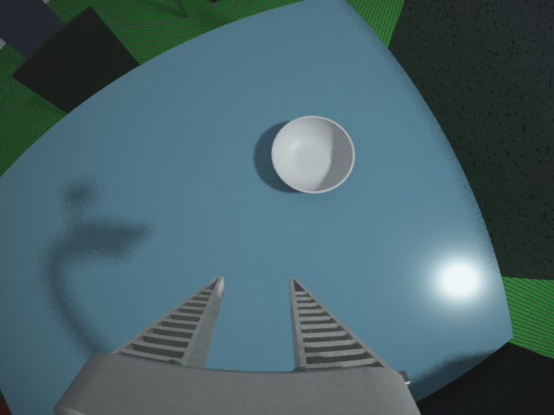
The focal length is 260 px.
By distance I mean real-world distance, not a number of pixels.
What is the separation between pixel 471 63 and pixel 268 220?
63.8 cm

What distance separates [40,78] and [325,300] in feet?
5.634

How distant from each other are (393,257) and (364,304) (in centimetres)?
8.9

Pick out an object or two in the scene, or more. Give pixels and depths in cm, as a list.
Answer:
- bowl [312, 154]: 42.6 cm

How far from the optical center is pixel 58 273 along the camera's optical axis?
0.443 m

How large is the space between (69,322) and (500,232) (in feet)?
3.824

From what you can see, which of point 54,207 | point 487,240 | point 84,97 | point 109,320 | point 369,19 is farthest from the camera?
point 369,19

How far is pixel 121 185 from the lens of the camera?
457mm

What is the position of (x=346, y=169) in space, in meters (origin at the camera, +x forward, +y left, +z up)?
(0.393, -0.107, 0.058)

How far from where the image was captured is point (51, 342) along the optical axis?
0.418 m

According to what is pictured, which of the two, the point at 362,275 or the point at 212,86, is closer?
the point at 362,275

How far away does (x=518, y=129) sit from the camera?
41.4 cm

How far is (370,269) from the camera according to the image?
39.1cm

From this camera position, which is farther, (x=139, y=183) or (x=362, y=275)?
(x=139, y=183)

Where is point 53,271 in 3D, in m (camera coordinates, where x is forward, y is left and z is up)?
(0.445, 0.519, -0.150)

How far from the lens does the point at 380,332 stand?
37.2cm

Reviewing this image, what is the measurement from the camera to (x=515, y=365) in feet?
0.935

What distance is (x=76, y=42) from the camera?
0.882 meters
